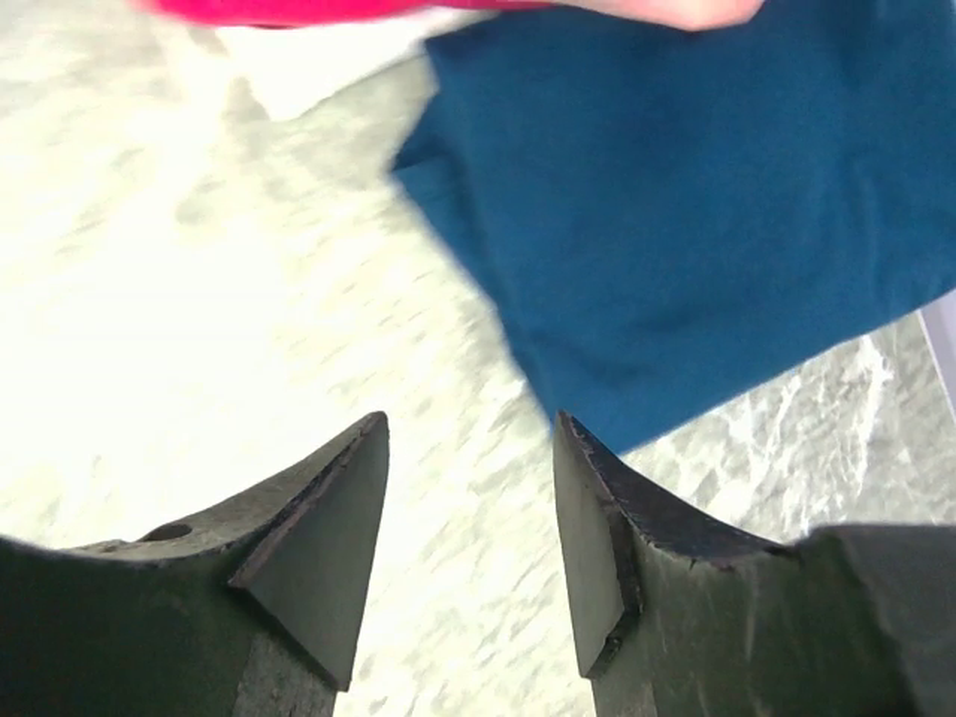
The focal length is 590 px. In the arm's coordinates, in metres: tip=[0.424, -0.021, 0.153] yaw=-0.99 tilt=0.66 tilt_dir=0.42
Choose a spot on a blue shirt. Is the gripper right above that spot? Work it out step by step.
Blue shirt: pixel (702, 209)
Going straight down, the gripper lands at: (446, 330)
Offset right in the image ≈ 0.112 m
Offset up in the image ≈ 0.056 m
Image right, in the arm's axes = (cos(yaw), sin(yaw)) = (cos(-0.99), sin(-0.99)) = (0.549, -0.836)
Image up, in the arm's axes = (-sin(yaw), cos(yaw)) = (0.836, 0.549)
Move = offset right * image right + offset up * image up = 0.112 * (0.549, -0.836) + 0.056 * (0.836, 0.549) = (0.108, -0.063) m
Target = tip + move = (0.424, -0.021) + (0.108, -0.063) = (0.532, -0.084) m
Length of the move = sqrt(0.108^2 + (-0.063)^2) = 0.125 m
Lined up (within 0.02 m)? 0.125 >= 0.02, so no
